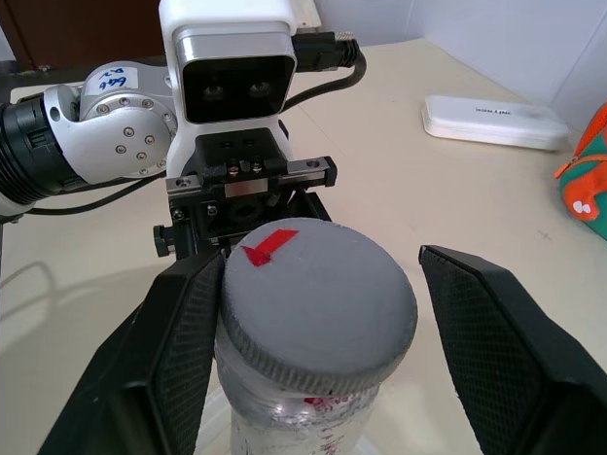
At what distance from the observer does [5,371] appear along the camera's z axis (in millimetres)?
282

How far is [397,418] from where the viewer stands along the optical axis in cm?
29.1

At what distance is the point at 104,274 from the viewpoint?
348 mm

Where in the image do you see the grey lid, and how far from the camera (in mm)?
(320,296), 86 mm

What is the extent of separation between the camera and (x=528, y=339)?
0.063 meters

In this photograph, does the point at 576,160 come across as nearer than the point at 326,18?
Yes

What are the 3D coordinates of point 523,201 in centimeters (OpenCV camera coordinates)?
(27.7, -3.3, 48.9)

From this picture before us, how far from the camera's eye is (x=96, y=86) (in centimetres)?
19.3

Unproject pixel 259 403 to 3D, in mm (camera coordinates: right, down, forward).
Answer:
(-10, 41, 89)

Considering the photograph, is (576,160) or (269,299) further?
(576,160)

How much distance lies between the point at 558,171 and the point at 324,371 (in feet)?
1.767

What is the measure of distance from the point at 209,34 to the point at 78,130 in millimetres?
108

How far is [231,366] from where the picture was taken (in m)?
0.087

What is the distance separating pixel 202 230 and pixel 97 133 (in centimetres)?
8.9

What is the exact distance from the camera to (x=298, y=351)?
0.075 metres

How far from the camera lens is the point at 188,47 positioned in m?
0.117

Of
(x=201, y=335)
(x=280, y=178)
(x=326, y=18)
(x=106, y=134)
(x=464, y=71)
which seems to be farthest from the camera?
(x=326, y=18)

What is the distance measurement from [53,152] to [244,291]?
0.533 ft
